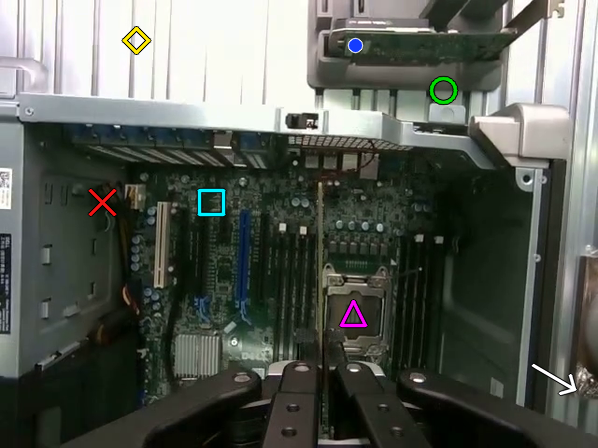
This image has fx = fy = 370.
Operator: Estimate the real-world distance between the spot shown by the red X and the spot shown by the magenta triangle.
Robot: The distance is about 26.2 cm.
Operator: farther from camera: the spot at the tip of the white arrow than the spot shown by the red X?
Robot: yes
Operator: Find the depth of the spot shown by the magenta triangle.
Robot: Close to 38.0 cm.
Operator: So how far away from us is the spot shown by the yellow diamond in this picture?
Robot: Somewhere near 38.6 cm.
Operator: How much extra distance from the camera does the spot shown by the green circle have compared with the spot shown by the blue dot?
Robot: Roughly 6.0 cm.
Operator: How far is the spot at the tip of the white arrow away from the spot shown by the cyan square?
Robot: About 45.1 cm.
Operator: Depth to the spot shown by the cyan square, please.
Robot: The depth is 37.6 cm.
